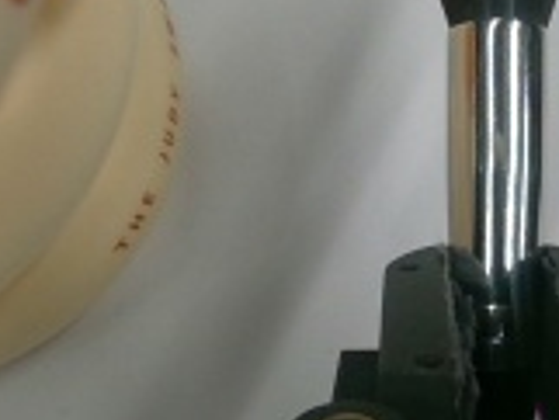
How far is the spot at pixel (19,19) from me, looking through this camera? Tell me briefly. The camera is 8.8 cm from the spot at pixel (19,19).
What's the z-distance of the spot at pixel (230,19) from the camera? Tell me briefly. It's about 16.8 cm away.
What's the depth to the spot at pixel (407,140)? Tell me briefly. Estimated at 16.0 cm.
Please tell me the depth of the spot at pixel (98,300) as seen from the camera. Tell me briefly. Somewhere near 15.8 cm.
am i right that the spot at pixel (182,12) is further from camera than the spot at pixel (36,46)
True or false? True.
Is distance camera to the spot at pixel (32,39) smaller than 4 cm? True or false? False.
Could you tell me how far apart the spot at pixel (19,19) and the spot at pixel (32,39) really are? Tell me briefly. About 1.1 cm.
